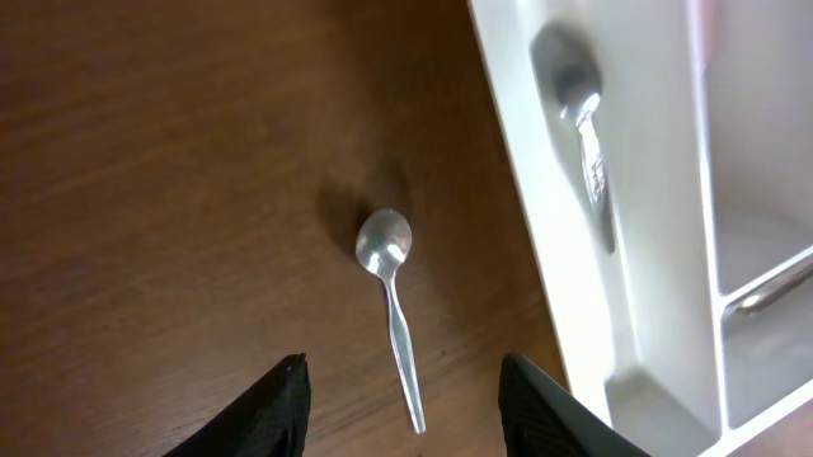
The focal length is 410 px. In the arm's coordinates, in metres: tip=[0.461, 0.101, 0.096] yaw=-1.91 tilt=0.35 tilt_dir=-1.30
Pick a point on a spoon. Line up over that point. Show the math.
Spoon: at (385, 234)
Spot straight below the gripper: (341, 245)
Gap right in the image ≈ 0.020 m
Gap up in the image ≈ 0.005 m
Image right, in the arm's axes = (cos(yaw), sin(yaw)) = (cos(-1.91), sin(-1.91)) = (-0.333, -0.943)
Image up, in the arm's axes = (-sin(yaw), cos(yaw)) = (0.943, -0.333)
Move = gap right × image right + gap up × image up = 0.020 × (-0.333, -0.943) + 0.005 × (0.943, -0.333) = (-0.002, -0.021) m
Goal = tip + move = (0.461, 0.101) + (-0.002, -0.021) = (0.459, 0.080) m
Length of the move = √((-0.002)² + (-0.021)²) = 0.021 m
Already lined up (within 0.02 m)? 0.021 ≥ 0.02, so no
